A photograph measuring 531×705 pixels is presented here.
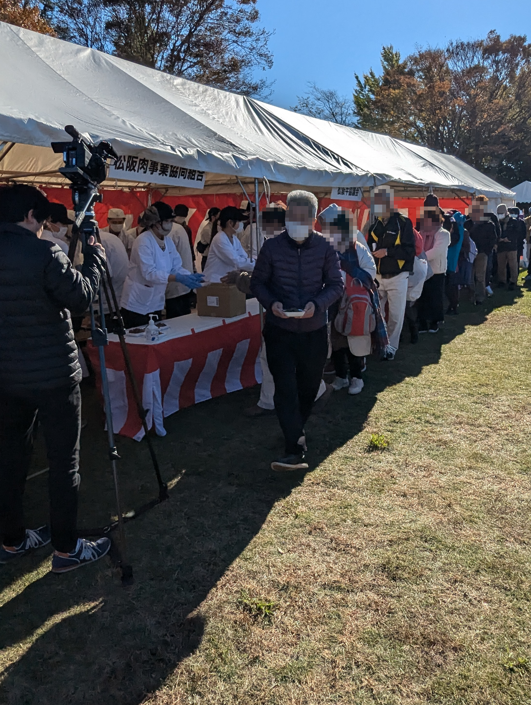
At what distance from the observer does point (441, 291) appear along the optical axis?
826 centimetres

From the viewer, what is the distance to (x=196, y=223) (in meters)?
11.8

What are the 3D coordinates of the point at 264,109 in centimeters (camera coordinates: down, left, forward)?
(-337, 1, 749)

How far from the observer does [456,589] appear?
286 centimetres

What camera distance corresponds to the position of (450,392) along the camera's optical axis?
567cm

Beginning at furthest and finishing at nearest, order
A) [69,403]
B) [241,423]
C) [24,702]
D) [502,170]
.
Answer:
1. [502,170]
2. [241,423]
3. [69,403]
4. [24,702]

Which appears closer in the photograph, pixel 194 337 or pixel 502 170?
pixel 194 337

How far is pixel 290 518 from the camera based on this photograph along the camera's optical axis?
3514mm

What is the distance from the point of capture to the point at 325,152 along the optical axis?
7.10 metres

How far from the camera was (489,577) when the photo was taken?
295cm

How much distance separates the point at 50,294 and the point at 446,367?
16.7 feet

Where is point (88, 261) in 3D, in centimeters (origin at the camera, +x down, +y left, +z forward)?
(-45, 87, 274)

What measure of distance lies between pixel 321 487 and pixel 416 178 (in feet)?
24.3

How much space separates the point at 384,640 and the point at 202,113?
537 cm

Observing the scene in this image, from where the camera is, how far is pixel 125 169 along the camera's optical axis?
4.27 metres

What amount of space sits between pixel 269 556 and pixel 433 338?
18.3ft

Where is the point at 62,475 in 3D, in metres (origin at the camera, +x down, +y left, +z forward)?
(0.58, 0.98, 2.78)

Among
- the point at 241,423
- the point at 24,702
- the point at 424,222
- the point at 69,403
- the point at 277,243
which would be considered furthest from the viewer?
the point at 424,222

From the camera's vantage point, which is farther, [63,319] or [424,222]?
[424,222]

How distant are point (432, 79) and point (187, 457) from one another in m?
32.8

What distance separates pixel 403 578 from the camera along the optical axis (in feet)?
9.70

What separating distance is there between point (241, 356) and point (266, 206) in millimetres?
2621

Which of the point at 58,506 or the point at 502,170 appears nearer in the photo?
the point at 58,506
